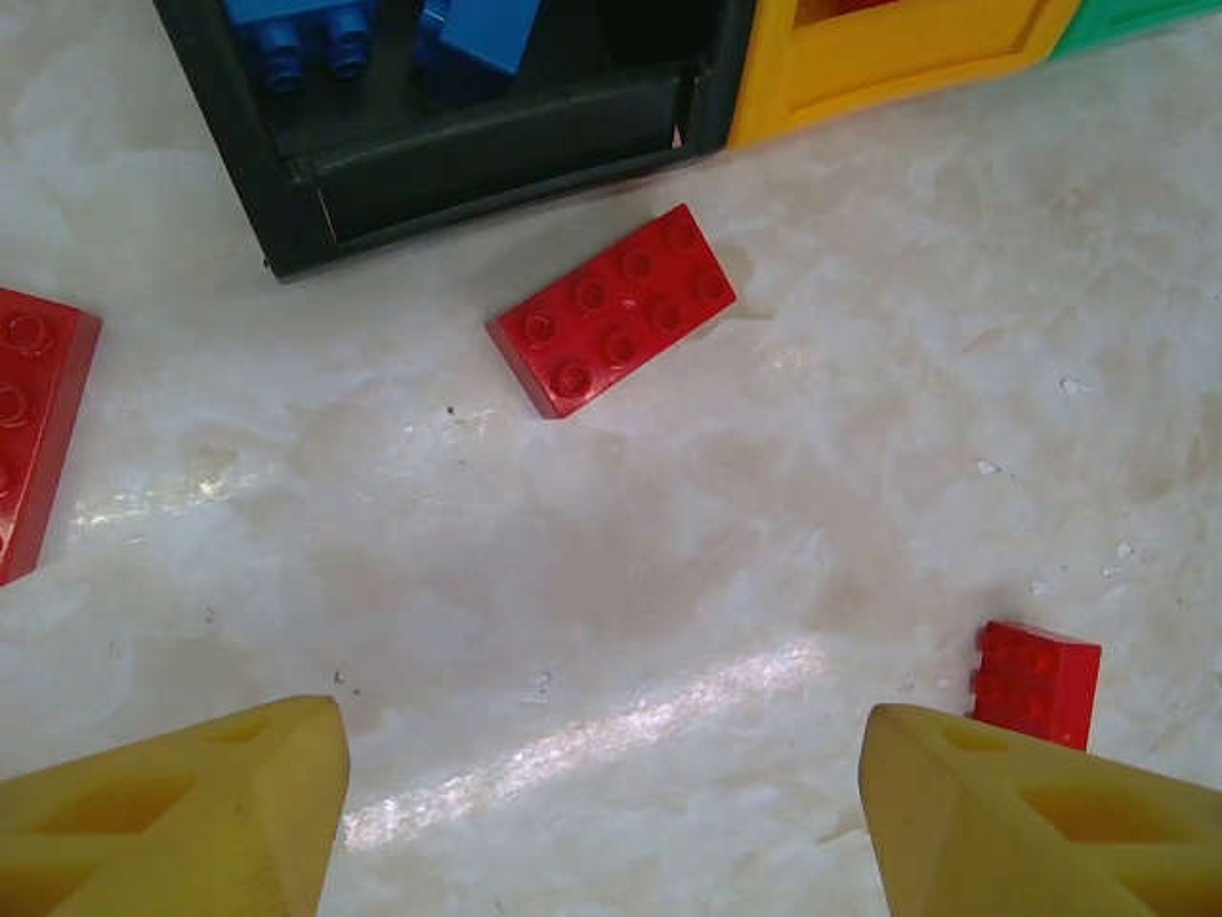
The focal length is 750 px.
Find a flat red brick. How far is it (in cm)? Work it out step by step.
Position in the image: (613, 310)
Edge pixels: (516, 377), (713, 253)
Span in pixels = sqrt((713 - 516)**2 + (377 - 253)**2) = 233 px
Actual span ~ 6.6 cm
Depth = focal length * actual span / span in pixels = 750 * 6.6 / 233 = 21.2 cm
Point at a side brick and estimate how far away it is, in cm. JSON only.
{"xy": [27, 430], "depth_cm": 16.2}
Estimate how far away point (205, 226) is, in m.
0.188
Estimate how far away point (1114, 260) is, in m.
0.291
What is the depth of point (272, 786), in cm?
7.4
